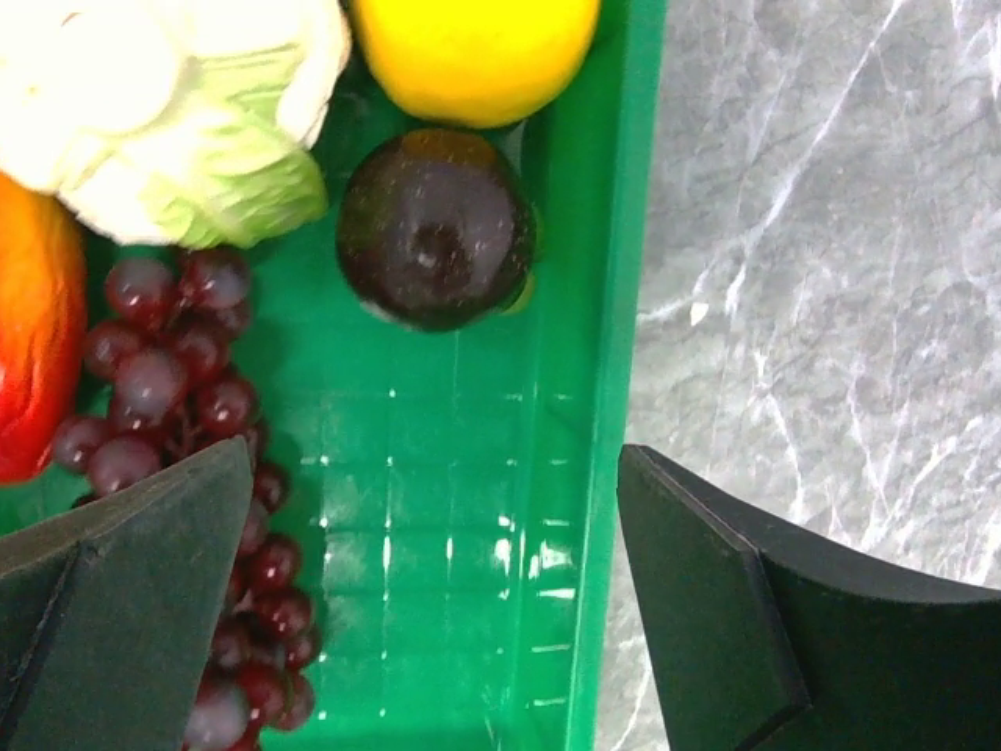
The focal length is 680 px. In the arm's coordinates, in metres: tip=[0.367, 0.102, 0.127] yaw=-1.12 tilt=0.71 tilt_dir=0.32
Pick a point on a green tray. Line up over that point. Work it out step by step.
Green tray: at (449, 434)
Going straight down, the gripper lands at: (413, 370)
Offset right in the picture ≈ 0.014 m
Offset up in the picture ≈ -0.026 m
Picture right, in the arm's axes = (cos(yaw), sin(yaw)) = (cos(-1.12), sin(-1.12)) = (0.436, -0.900)
Picture up, in the arm's axes = (-sin(yaw), cos(yaw)) = (0.900, 0.436)
Move = offset right × picture right + offset up × picture up = 0.014 × (0.436, -0.900) + (-0.026) × (0.900, 0.436) = (-0.017, -0.024) m
Goal = tip + move = (0.367, 0.102) + (-0.017, -0.024) = (0.350, 0.078) m
Distance to move = √((-0.017)² + (-0.024)²) = 0.029 m
Lined up before the move (within 0.02 m)? 0.029 ≥ 0.02, so no
